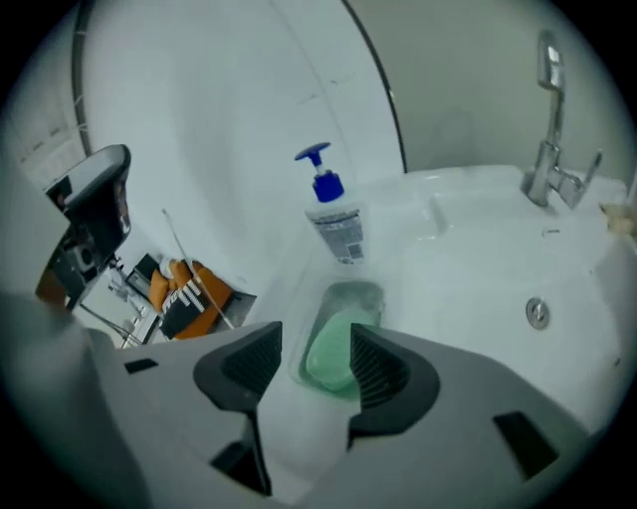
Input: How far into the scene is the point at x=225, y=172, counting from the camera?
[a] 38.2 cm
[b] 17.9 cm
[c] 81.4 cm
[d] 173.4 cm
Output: a
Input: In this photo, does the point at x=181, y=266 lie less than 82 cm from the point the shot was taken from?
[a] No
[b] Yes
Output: a
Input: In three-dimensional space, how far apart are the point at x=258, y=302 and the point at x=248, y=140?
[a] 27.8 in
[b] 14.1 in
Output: b
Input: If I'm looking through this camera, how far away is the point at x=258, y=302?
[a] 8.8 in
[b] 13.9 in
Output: a
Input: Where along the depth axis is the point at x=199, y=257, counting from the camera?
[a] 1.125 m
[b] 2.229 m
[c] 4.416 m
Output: a
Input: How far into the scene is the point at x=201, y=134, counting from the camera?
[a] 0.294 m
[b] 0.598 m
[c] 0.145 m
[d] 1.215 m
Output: a
